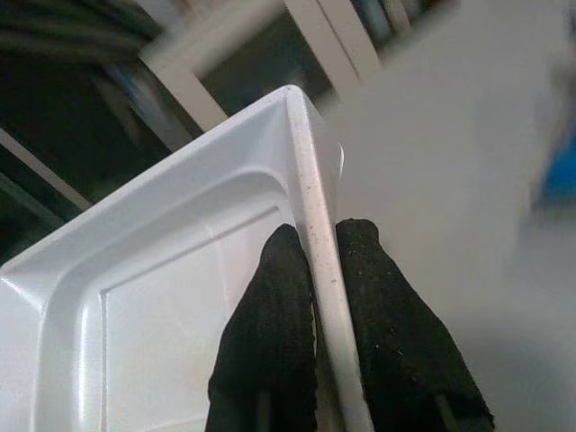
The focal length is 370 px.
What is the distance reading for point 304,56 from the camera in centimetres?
82.5

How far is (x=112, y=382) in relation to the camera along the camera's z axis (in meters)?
0.170

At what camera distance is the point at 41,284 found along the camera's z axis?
0.179 m

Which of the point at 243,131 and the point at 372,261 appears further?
the point at 243,131

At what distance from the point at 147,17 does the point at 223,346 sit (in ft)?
3.628

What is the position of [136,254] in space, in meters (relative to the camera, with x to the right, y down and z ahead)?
(-0.072, 0.018, 0.168)

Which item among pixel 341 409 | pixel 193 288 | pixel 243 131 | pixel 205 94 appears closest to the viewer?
pixel 341 409

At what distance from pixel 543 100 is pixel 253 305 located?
0.922ft

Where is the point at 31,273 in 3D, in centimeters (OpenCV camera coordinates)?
(-12.6, 2.8, 17.6)

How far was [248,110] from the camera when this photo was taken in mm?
120

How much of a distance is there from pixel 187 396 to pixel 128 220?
0.074m

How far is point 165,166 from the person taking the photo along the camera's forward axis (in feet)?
0.433

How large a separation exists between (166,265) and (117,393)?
0.064 meters

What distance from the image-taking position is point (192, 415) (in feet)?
0.452

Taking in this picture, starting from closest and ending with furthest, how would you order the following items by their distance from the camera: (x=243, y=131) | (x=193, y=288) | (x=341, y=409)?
1. (x=341, y=409)
2. (x=243, y=131)
3. (x=193, y=288)

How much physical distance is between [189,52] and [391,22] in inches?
19.23

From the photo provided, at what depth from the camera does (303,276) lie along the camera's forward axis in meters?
0.071

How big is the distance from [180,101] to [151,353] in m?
0.718

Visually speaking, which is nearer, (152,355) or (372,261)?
(372,261)

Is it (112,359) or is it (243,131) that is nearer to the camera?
(243,131)

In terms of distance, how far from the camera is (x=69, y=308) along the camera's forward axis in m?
0.189

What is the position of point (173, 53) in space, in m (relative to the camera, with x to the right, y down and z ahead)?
(-0.260, -0.353, 0.789)

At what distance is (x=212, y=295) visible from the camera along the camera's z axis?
0.147 metres
